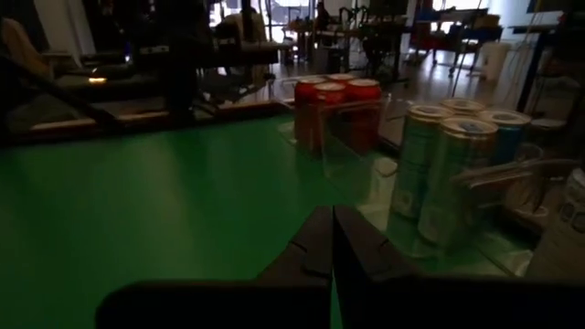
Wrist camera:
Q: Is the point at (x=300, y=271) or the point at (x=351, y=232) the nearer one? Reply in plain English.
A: the point at (x=300, y=271)
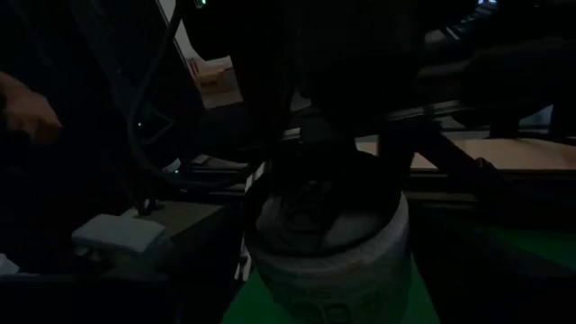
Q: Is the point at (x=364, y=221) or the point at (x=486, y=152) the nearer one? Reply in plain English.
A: the point at (x=364, y=221)
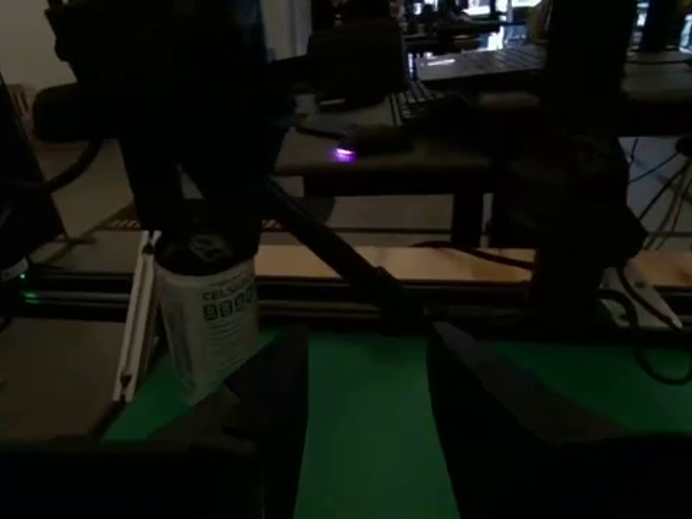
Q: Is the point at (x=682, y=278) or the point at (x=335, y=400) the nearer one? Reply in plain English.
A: the point at (x=335, y=400)
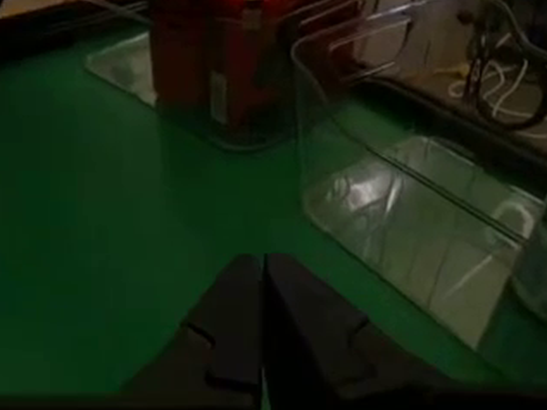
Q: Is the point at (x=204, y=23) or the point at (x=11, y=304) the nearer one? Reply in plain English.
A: the point at (x=11, y=304)
